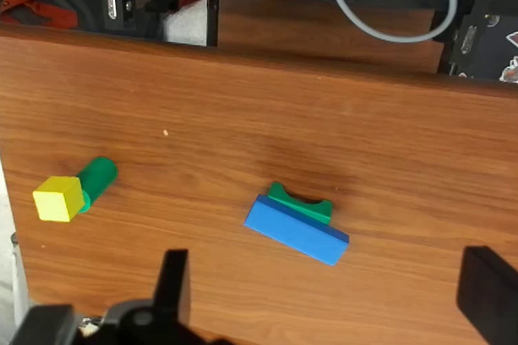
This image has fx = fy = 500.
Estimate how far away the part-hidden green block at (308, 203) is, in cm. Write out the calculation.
Real size ≈ 6.1 cm
Opposite edges: (270, 186), (331, 214)
Apparent size = √((331 − 270)² + (214 − 186)²) = 67 px
Depth = focal length × real size ÷ apparent size = 500 × 6.1 ÷ 67 = 45.5 cm
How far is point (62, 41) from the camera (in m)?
0.451
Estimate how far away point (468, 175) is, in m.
0.425
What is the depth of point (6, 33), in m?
0.459
